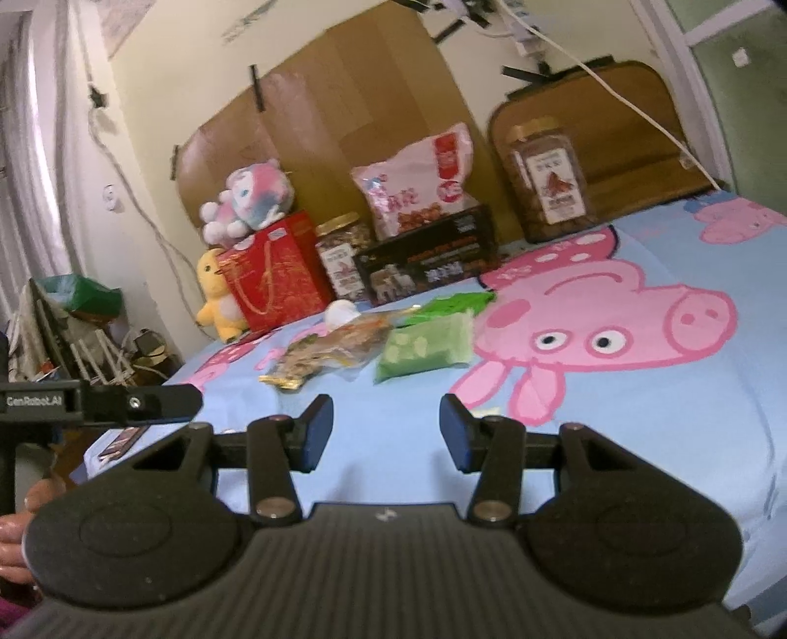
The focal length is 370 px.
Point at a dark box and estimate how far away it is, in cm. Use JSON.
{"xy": [457, 247], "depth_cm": 47.1}
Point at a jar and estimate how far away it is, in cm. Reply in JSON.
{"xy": [550, 187], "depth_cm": 44.6}
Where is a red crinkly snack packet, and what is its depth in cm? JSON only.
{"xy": [416, 187], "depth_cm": 61.6}
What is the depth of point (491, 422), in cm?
9.8
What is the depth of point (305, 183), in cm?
75.0
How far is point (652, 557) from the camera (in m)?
0.03
